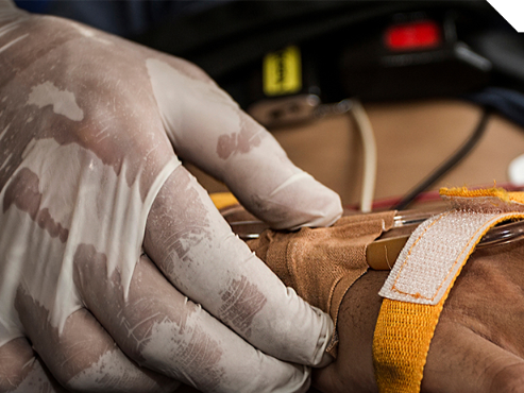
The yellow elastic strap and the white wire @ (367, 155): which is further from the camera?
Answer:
white wire
